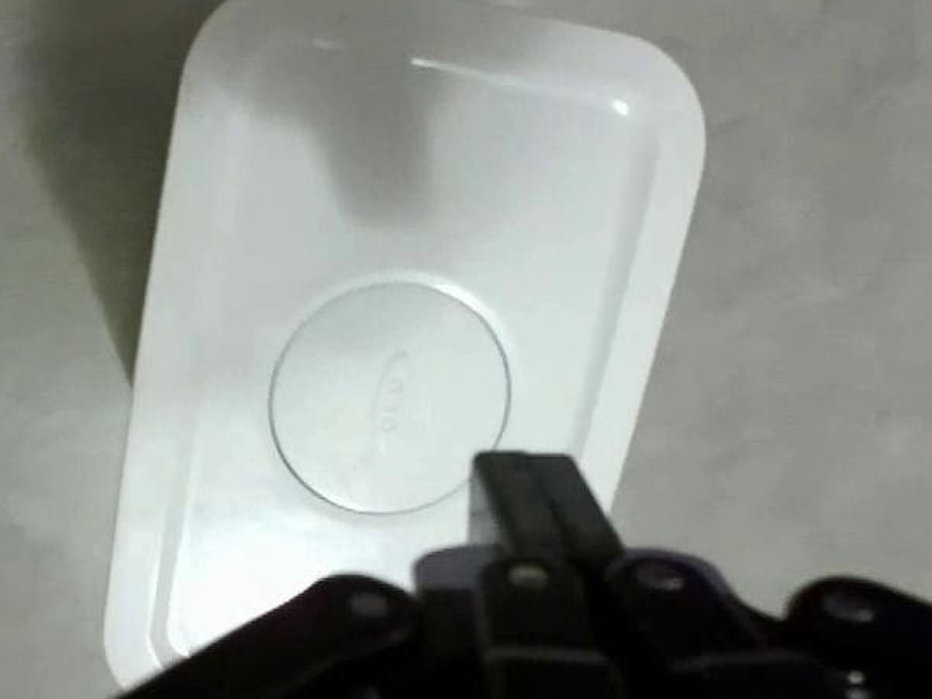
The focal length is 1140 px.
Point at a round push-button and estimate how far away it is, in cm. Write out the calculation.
Location: (391, 397)
Opposite edges: (312, 488), (461, 307)
Size in the image = sqrt((461 - 312)**2 + (488 - 307)**2) = 234 px
Actual size ~ 4.9 cm
Depth = focal length * actual size / size in the image = 1140 * 4.9 / 234 = 23.9 cm
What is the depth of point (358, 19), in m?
0.211
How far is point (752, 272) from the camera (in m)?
0.413
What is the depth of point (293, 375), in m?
0.230
